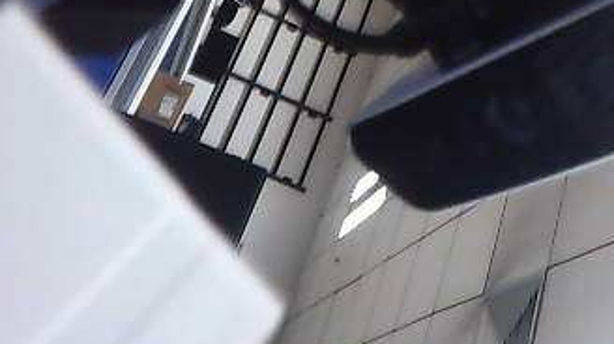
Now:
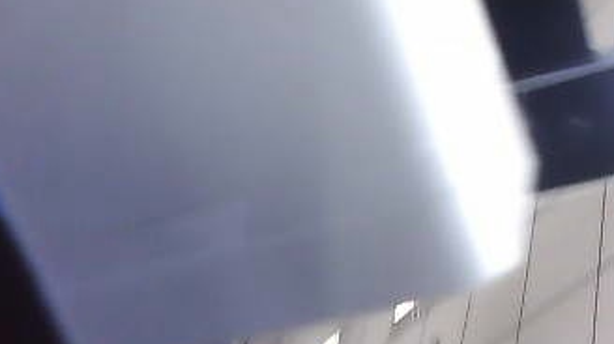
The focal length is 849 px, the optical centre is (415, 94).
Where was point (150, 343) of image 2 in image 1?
moved
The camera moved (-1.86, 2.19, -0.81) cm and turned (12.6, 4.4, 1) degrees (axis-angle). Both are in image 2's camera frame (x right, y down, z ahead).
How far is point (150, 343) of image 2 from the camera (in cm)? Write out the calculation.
Match in image 1: it moved, so can't triangulate
Depth by eye: about 7.8 cm
